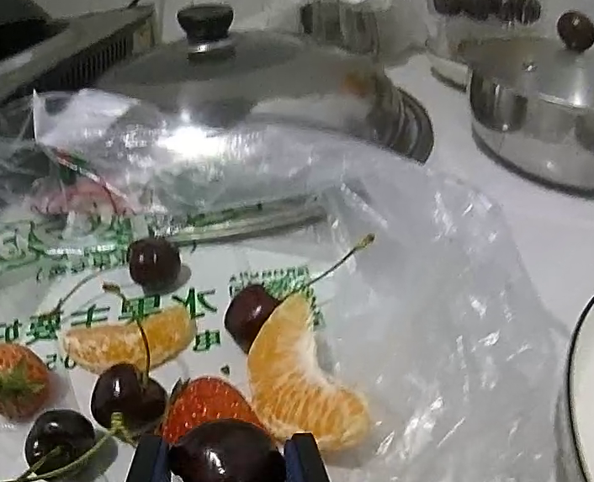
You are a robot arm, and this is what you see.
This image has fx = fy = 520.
What's the camera's distance to the surface at (412, 386)?
Answer: 16.8 centimeters.
Give me the range from the camera to the surface at (522, 295).
Answer: I'd estimate 16.9 centimeters.
What's the camera depth reading for the surface at (60, 414)?
Answer: I'd estimate 16.4 centimeters.
How far back from the lens is the surface at (149, 162)?
Answer: About 26.3 centimeters from the camera.
how far is the surface at (437, 221) from the surface at (60, 414) in real life
Answer: My estimate is 16.3 centimeters.
What is the depth value of the surface at (530, 45)?
Answer: Estimated at 33.1 centimeters.
Does the gap between the lens and the surface at (437, 221) exceed 10 centimeters?
Answer: Yep
I need to know: is the surface at (2, 419) over 30 centimeters from the camera?
Answer: Nope
